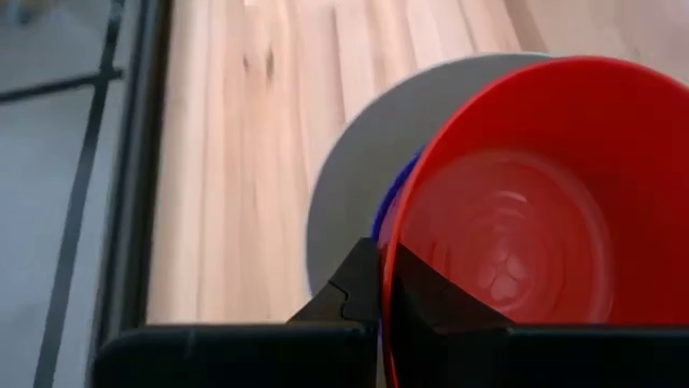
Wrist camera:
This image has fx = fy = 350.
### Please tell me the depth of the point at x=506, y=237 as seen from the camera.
0.127 m

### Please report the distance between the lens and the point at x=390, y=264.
0.081 m

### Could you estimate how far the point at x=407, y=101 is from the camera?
0.141 m

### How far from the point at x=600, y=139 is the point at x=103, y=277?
0.243 m

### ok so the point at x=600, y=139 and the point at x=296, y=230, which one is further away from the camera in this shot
the point at x=296, y=230

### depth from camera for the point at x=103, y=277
0.193 m

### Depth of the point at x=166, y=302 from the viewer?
0.191 m

